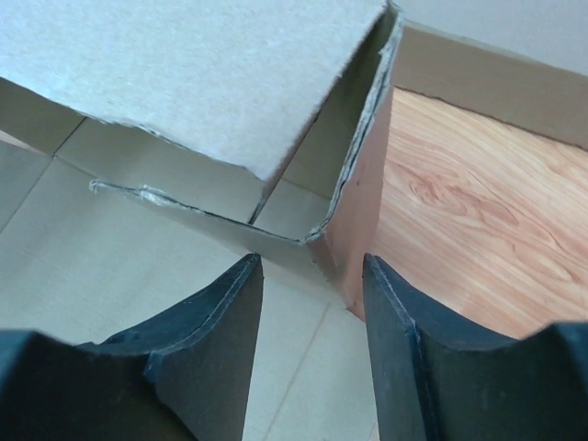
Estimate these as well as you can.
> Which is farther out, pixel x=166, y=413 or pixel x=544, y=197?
I think pixel x=544, y=197.
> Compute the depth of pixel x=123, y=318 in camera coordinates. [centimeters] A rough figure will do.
Pixel x=123, y=318 sits about 28 centimeters away.
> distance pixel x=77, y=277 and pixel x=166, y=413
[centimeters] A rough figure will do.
Just about 27 centimeters.
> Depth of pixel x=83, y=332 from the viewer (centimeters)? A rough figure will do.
It's roughly 28 centimeters from the lens.
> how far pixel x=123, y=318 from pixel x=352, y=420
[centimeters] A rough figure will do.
Around 17 centimeters.
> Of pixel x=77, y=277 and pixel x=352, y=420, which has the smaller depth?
Going with pixel x=352, y=420.
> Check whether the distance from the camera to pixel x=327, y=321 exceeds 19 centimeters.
yes
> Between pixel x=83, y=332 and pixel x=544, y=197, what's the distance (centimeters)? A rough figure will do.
Roughly 35 centimeters in a straight line.
